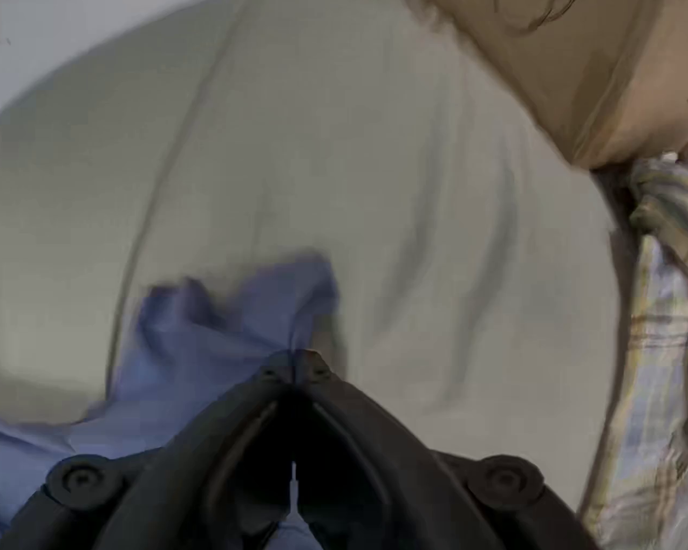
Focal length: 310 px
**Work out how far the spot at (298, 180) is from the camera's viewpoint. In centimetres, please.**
Its depth is about 23.0 centimetres.

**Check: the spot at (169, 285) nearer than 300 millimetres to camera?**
Yes

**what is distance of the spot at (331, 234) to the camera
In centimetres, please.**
21.5 centimetres or so.

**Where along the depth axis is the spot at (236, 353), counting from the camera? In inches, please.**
It's 7.2 inches away.

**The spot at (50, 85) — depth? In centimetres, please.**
Approximately 37.2 centimetres.

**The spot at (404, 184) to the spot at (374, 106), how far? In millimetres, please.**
That's roughly 92 millimetres.

